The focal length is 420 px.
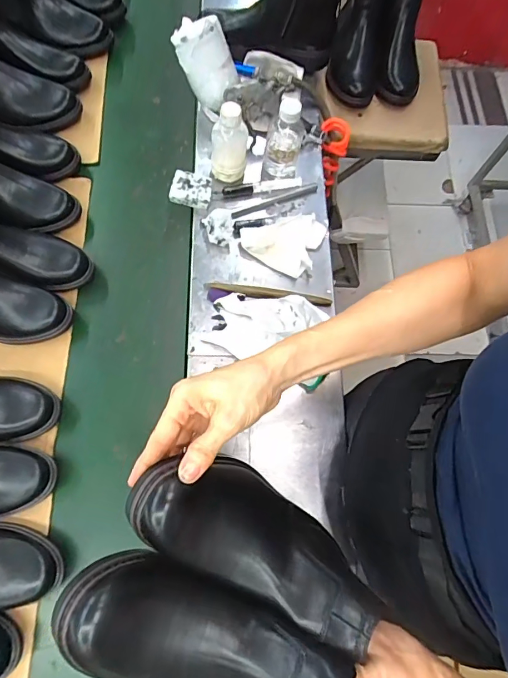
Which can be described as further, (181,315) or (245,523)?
(181,315)

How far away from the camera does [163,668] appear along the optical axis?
322mm

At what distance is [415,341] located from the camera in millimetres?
390

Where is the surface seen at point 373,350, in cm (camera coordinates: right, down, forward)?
(10.5, 0.9, 37.9)

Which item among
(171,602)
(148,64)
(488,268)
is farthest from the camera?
(148,64)

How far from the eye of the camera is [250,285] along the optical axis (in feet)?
2.194

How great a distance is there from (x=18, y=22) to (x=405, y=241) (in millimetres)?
1384

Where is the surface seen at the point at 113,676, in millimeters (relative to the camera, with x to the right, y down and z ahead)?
(-103, 244, 308)

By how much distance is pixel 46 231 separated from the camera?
2.281ft

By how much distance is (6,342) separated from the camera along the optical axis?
635 mm

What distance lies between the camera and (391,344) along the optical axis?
15.10 inches

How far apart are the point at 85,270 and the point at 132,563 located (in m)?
0.470

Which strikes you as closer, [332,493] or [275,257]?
[332,493]

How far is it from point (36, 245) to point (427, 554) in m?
0.653

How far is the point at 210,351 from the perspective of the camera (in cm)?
63.3

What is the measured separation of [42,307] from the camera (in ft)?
2.053

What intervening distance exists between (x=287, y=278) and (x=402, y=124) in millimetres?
466

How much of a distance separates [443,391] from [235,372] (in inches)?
8.70

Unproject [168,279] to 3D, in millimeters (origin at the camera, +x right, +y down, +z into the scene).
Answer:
(-144, -99, 695)

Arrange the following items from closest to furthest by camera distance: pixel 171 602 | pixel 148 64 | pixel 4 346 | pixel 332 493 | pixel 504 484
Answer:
pixel 504 484 < pixel 171 602 < pixel 332 493 < pixel 4 346 < pixel 148 64

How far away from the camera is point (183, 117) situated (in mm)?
779

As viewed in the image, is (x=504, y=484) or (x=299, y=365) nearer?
(x=504, y=484)

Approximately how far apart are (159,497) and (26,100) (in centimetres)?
78.4
